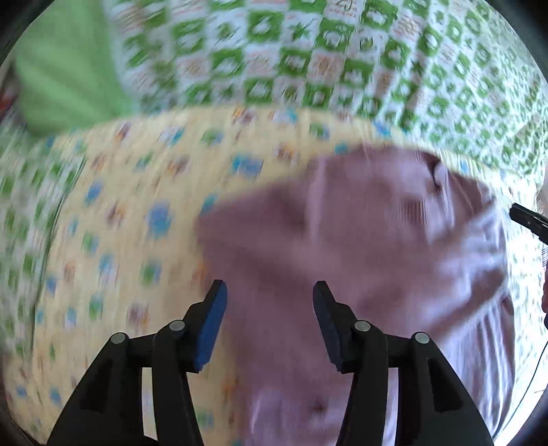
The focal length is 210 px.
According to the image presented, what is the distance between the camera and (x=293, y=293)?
19.4cm

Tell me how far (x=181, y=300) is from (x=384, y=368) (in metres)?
0.199

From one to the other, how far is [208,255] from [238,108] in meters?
0.206

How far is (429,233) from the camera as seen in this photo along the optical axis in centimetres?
22.1

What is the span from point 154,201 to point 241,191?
112mm

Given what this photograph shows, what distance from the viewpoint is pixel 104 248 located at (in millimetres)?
206

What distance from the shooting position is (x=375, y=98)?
238mm

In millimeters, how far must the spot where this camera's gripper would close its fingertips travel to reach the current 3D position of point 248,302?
73

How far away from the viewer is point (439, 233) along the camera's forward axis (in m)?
0.220

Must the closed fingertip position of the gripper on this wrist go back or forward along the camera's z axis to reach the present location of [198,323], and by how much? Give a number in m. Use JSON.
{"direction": "back", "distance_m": 0.058}

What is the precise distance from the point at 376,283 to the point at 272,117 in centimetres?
24.6

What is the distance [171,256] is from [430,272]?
12.12 inches

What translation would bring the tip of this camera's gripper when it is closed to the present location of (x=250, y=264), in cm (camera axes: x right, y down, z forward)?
(-1.9, -0.1, 7.6)

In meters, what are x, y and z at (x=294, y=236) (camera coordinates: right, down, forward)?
(0.025, 0.007, 0.215)

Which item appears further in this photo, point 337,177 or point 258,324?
point 337,177

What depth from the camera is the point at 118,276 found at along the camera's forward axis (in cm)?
20.3

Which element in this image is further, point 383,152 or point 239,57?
point 383,152

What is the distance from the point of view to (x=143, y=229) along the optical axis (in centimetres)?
22.4

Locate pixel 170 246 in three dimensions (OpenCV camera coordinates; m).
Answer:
(-0.113, 0.019, 0.220)

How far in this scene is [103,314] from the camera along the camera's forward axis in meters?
0.179

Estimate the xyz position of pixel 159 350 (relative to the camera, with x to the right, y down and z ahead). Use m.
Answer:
(-0.037, 0.040, 0.055)

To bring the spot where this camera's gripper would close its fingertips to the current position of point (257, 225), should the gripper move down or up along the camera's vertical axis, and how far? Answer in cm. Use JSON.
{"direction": "up", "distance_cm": 3.9}

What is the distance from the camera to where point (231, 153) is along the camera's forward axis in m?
0.250

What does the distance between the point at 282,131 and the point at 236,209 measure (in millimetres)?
123
